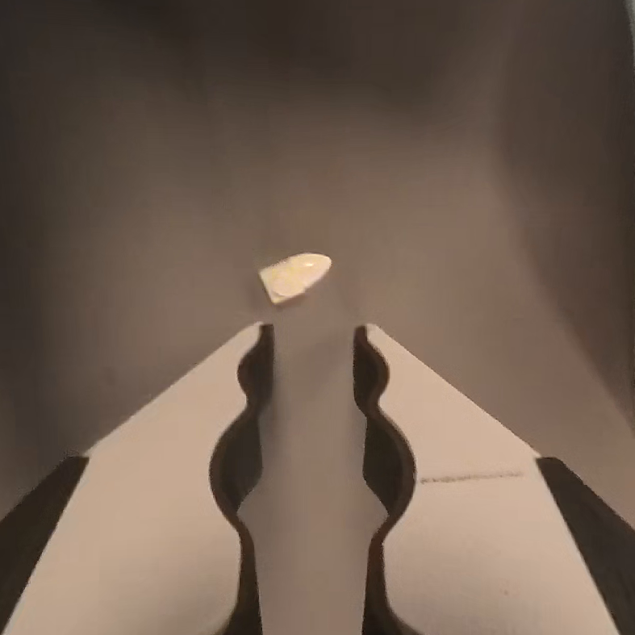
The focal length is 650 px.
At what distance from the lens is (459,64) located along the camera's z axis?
0.460 ft

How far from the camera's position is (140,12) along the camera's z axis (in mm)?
138

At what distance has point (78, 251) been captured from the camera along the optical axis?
15.3 centimetres

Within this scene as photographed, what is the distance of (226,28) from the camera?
0.454 feet

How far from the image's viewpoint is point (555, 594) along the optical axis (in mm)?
71

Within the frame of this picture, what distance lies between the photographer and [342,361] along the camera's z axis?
16.2 cm

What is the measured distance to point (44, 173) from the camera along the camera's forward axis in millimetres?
148

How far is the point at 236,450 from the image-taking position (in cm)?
10.0
